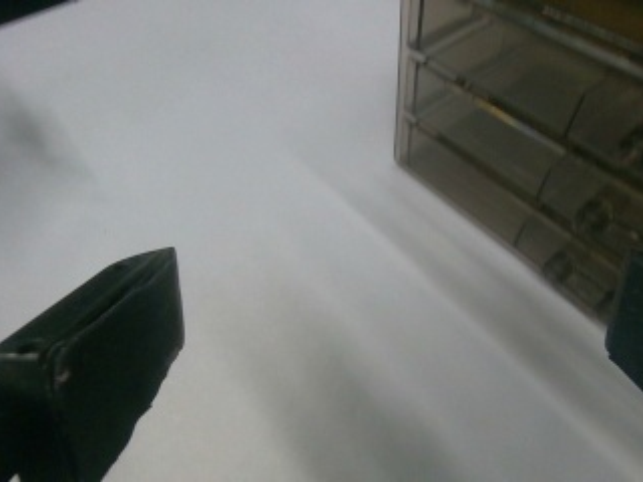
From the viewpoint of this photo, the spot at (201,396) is 7.3 inches away.
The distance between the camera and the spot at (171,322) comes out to 3.3 inches.
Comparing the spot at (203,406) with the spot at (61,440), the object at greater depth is the spot at (203,406).
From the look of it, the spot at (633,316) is 3.0 inches from the camera.
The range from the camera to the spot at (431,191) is 9.2 inches.
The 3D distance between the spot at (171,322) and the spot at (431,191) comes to 7.0 inches.
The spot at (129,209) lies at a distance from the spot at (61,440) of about 8.2 inches.
